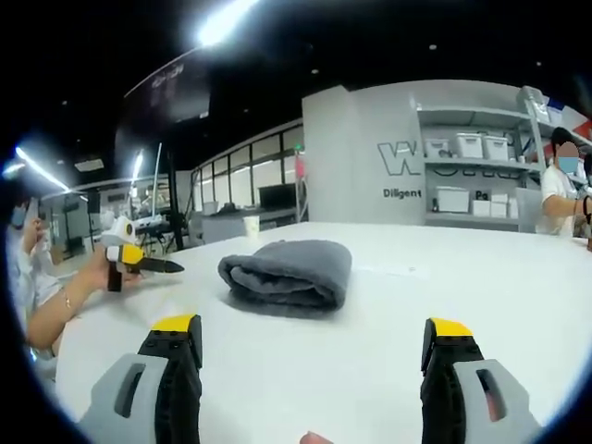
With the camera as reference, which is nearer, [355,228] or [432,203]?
[355,228]

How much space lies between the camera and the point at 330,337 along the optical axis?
0.198 meters

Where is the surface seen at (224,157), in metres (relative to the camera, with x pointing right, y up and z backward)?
(-2.394, 2.126, -5.030)

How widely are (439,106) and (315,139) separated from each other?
1844 millimetres

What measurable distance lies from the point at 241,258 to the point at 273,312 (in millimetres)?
89

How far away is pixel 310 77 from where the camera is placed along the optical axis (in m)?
2.224

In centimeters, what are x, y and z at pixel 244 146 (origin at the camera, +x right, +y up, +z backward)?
(-160.2, 217.0, -452.0)

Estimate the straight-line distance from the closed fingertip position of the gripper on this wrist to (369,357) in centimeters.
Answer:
9.1

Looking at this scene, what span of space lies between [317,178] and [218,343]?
2.808 m

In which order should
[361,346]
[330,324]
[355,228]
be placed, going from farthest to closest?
[355,228] > [330,324] > [361,346]

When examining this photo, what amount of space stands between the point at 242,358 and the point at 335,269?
16.1 cm

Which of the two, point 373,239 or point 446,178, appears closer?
point 373,239

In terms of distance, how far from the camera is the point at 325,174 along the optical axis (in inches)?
108.96

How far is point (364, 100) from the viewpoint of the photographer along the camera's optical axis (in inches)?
90.98

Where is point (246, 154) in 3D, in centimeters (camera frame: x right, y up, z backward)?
(-152.1, 191.4, -449.6)

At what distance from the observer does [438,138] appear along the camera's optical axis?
1.857 m

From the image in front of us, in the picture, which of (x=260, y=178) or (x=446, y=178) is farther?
(x=260, y=178)

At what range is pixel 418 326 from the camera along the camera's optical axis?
0.615ft

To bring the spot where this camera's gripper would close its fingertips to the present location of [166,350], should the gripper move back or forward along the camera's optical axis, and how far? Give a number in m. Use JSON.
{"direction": "back", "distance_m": 0.069}

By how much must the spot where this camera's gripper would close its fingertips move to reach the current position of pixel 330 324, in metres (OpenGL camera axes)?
(0.018, -0.060, -0.096)

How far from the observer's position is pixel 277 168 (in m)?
4.056

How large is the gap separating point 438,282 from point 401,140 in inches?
100.01

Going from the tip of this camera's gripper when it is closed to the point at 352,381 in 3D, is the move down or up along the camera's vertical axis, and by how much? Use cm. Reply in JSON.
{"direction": "down", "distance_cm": 7.6}

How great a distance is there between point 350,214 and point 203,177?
527.4cm

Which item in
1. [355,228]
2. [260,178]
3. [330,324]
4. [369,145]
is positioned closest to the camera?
[330,324]

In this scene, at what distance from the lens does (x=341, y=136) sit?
2553mm

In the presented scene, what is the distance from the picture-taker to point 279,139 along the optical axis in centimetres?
387.7
